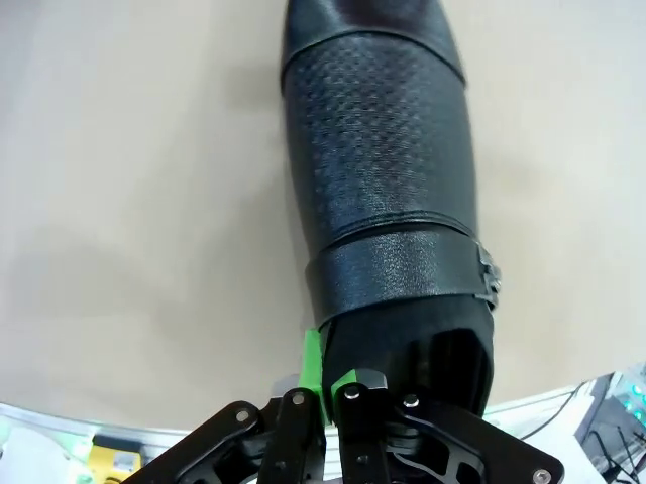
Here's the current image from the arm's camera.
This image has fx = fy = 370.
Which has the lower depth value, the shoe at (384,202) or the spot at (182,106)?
the shoe at (384,202)
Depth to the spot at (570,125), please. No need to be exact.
approx. 192 mm
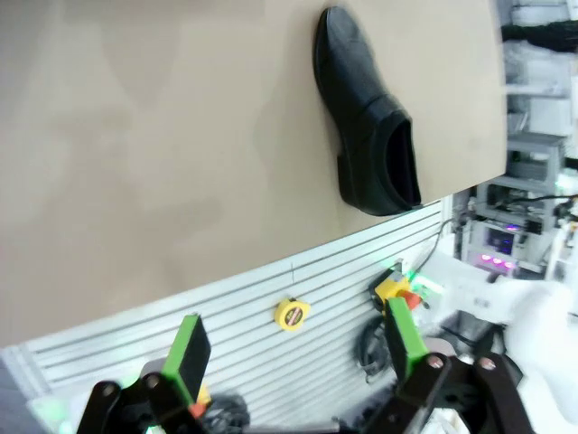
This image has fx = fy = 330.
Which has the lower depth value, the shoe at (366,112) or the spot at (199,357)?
the spot at (199,357)
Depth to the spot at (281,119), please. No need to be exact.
approx. 360 mm
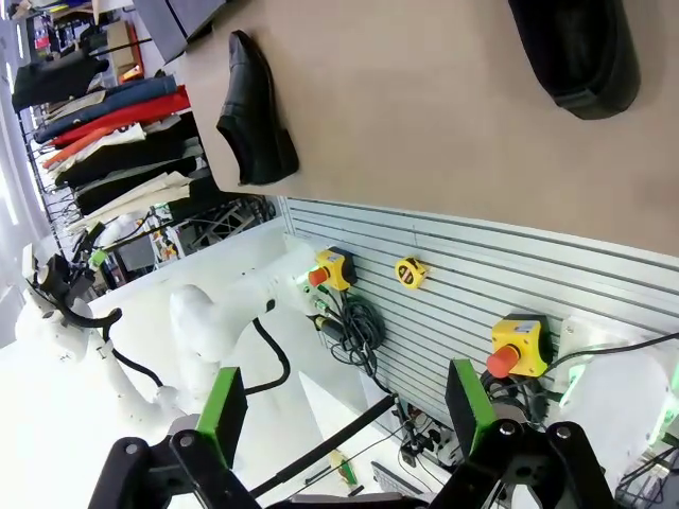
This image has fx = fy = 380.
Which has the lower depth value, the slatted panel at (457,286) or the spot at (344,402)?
the slatted panel at (457,286)
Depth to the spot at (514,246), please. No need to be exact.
approx. 520 mm
